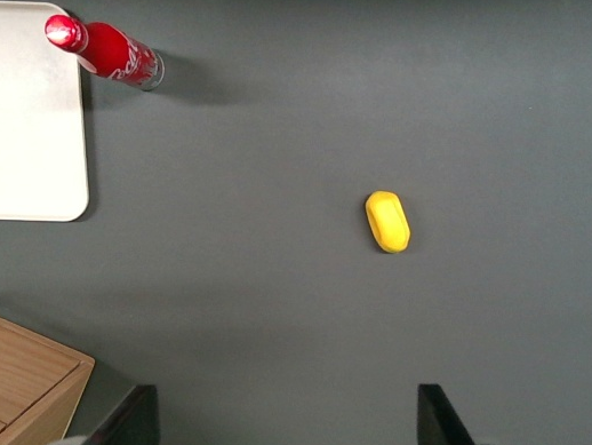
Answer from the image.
sensor-to-spot at x=365, y=291 distance:
60 centimeters
the spot at x=57, y=212 z distance from camera:
59 centimeters
depth reading for the spot at x=113, y=50:
44 centimeters
dist the spot at x=365, y=291 to the spot at x=206, y=2:
42 centimeters
sensor-to-spot at x=206, y=2 distance:
55 centimeters
range to the spot at x=309, y=257:
60 centimeters
camera depth of the spot at x=113, y=156:
58 centimeters
the spot at x=550, y=146 distance to camera:
57 centimeters
